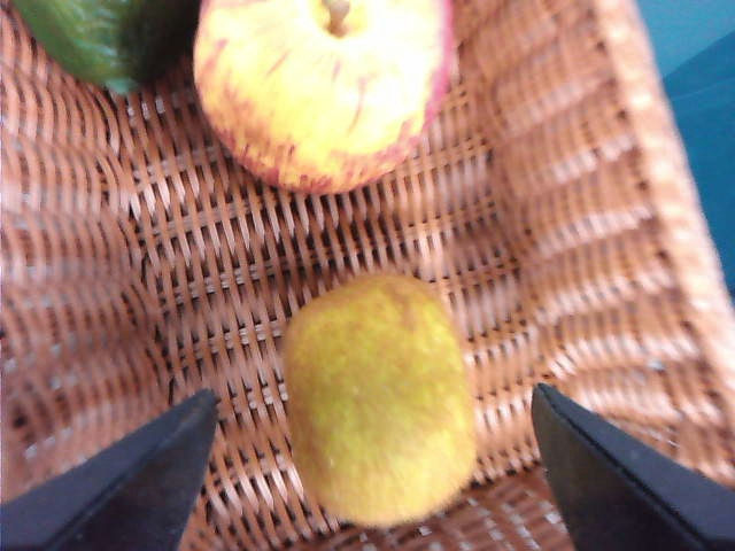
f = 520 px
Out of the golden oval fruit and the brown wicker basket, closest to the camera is the golden oval fruit.
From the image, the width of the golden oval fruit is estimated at 5.4 centimeters.
